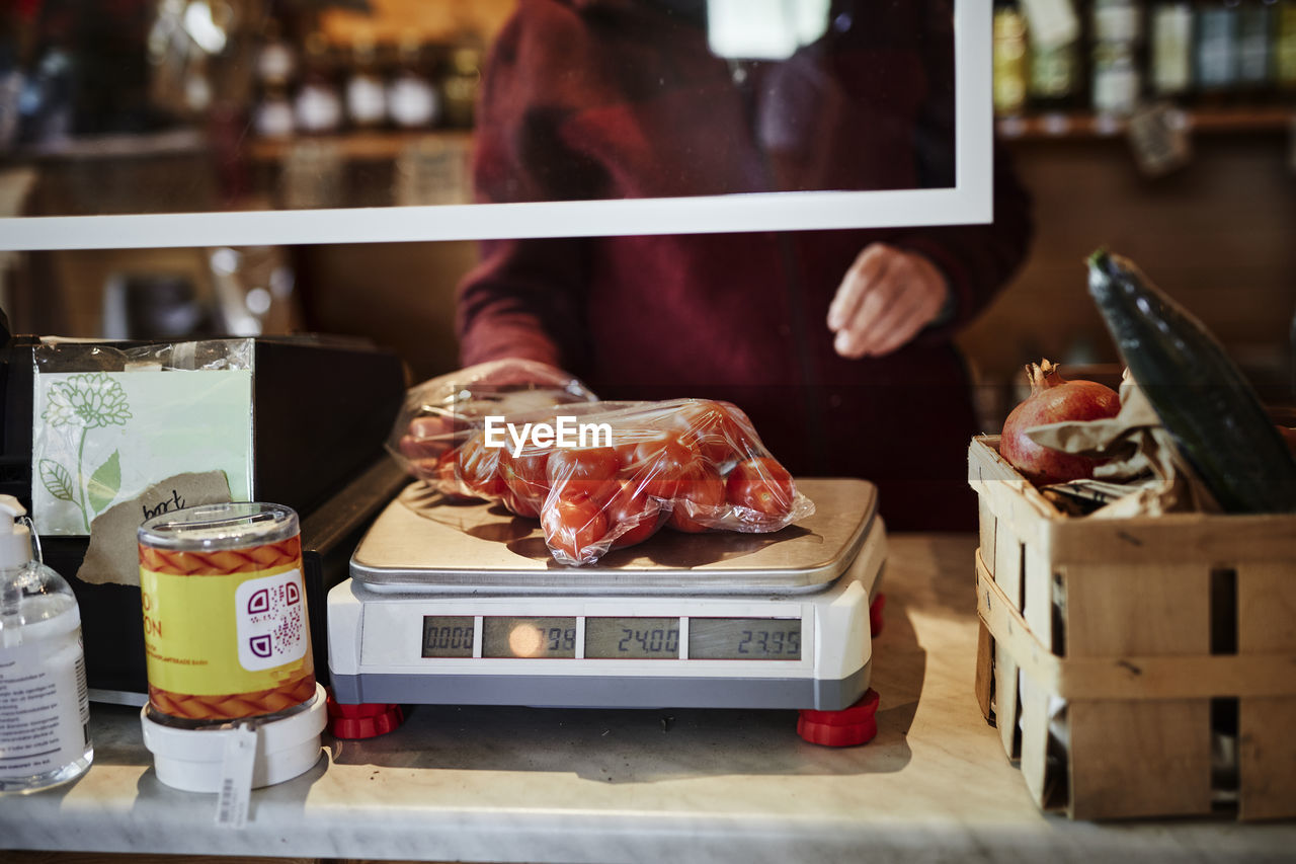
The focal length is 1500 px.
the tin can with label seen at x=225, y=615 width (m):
0.092
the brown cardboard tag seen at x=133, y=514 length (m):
0.113
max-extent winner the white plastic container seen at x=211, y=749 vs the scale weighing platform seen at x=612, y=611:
scale weighing platform
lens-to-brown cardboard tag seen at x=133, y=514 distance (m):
0.948
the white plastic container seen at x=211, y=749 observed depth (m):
0.863
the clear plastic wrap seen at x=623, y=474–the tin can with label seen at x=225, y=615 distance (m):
0.248
